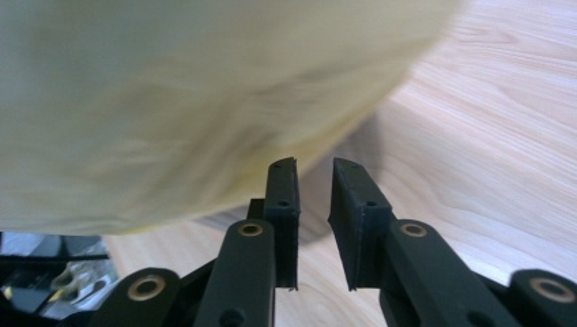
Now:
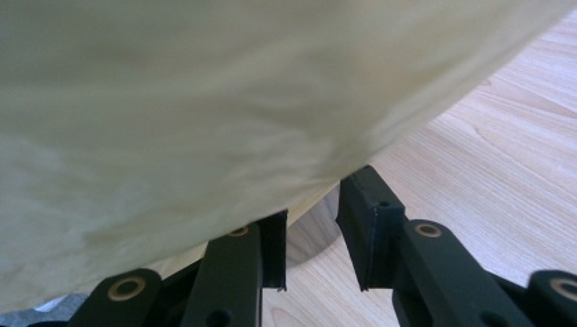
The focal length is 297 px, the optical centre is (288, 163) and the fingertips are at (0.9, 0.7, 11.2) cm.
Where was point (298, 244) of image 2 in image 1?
[307, 225]
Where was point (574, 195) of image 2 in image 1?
out of view
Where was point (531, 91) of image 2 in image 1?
[562, 44]
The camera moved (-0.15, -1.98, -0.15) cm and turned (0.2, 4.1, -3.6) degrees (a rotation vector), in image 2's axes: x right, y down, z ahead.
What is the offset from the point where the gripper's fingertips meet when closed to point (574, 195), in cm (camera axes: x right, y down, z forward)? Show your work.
Same point in image 1: out of view, so can't triangulate
Depth by eye ≈ 21.2 cm
Right of the camera ≈ 20.7 cm
Down from the camera ≈ 2.3 cm
From the fingertips = (right, down, depth) - fingertips = (20.7, 2.3, 21.2) - (0.9, 0.7, 11.2) = (19.8, 1.6, 10.0) cm
If I closed now, would that point be between the fingertips? no
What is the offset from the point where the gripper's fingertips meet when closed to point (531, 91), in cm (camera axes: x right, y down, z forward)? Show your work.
Same point in image 1: (562, 44)
Lens distortion: small
Without the rotation = (562, 44) rotated by (-0.2, -4.1, 3.6) degrees = (531, 68)
Disparity in y = 68 - 91 = -23 px
Pixels from centre = 68 - 163 = -95 px
Depth = (focal length * move down - pixels from centre * move ahead) / disparity = (297 * (-1.98) - (-95) * (-0.15)) / (-23) = (-588.06 - 14.25) / (-23) = -602.31 / (-23) = 26.2 cm
Right of the camera ≈ 21.7 cm
Down from the camera ≈ -6.4 cm
From the fingertips = (right, down, depth) - fingertips = (21.7, -6.4, 26.2) - (0.9, 0.7, 11.2) = (20.8, -7.1, 15.0) cm
If I closed now, would that point be between the fingertips? no
